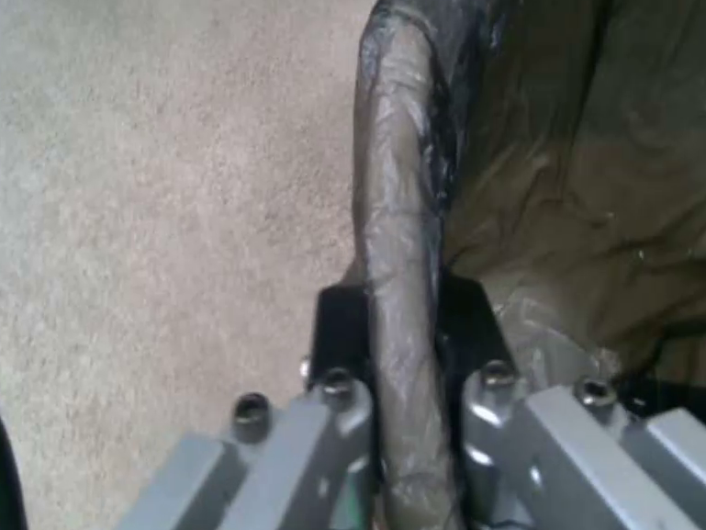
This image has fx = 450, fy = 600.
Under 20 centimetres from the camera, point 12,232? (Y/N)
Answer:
N.
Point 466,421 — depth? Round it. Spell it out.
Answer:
Ten centimetres.
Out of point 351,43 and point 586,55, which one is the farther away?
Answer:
Point 351,43.
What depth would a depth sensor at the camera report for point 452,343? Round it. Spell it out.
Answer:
Eleven centimetres.
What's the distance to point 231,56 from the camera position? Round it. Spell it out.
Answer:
Forty-five centimetres.
